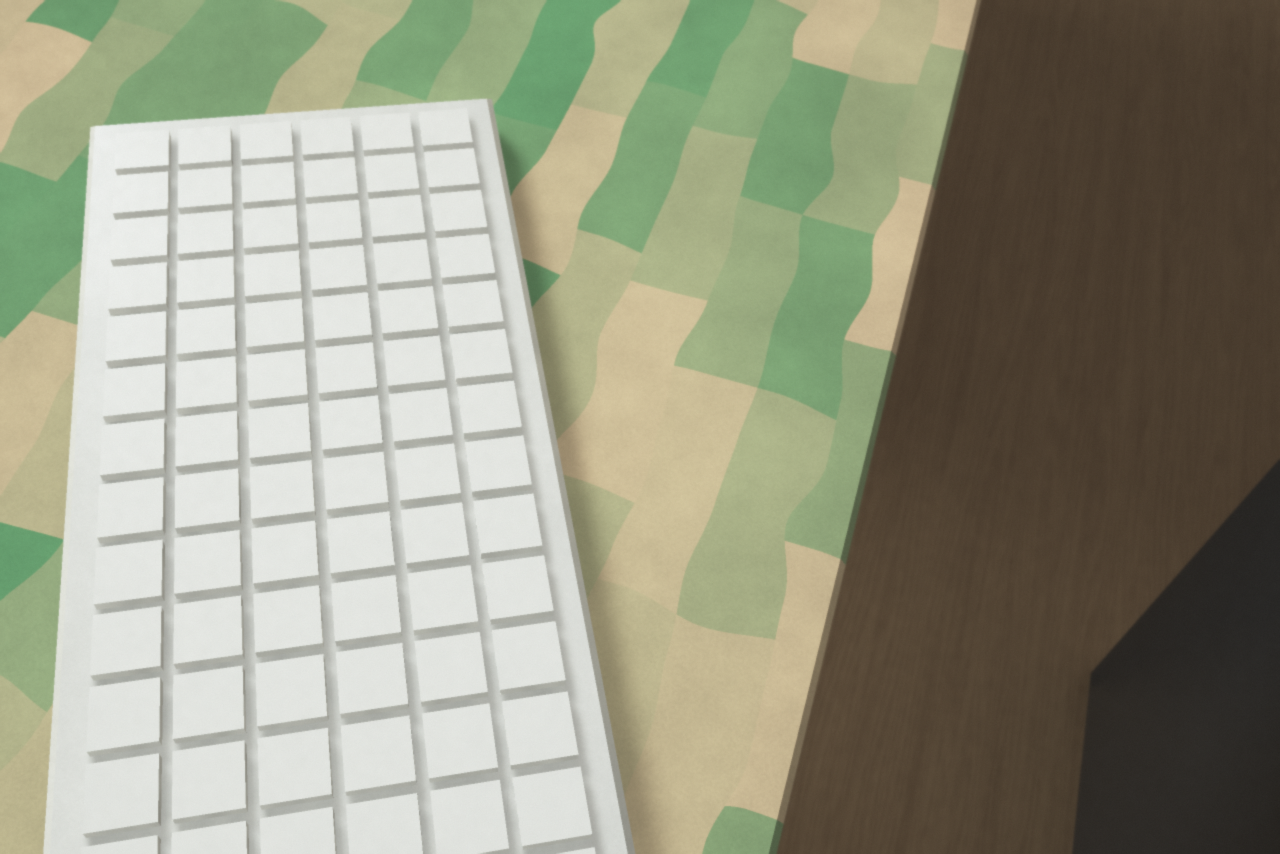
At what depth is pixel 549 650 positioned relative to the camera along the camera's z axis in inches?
12.45

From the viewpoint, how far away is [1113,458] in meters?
1.28

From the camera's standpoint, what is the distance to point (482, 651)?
0.32 metres

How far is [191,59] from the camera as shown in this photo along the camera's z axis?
45.4cm

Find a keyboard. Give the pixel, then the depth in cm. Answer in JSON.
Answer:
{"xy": [318, 506], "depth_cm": 33.8}

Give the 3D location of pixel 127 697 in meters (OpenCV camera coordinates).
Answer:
(-0.121, 0.064, 0.301)

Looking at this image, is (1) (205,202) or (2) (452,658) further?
(1) (205,202)

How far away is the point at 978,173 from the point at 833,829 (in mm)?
812

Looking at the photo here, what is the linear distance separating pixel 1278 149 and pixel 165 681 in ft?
5.24

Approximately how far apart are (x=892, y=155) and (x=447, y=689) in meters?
0.25

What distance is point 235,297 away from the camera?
0.38 meters

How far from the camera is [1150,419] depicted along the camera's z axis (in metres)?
1.31

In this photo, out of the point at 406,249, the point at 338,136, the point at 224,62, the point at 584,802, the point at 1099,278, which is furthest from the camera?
the point at 1099,278

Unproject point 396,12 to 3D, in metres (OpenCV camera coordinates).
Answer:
(-0.091, -0.154, 0.477)

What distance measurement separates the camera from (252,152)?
0.41m

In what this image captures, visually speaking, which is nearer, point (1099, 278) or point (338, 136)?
point (338, 136)

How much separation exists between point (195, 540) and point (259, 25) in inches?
8.91

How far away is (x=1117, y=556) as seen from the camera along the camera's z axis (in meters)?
1.21
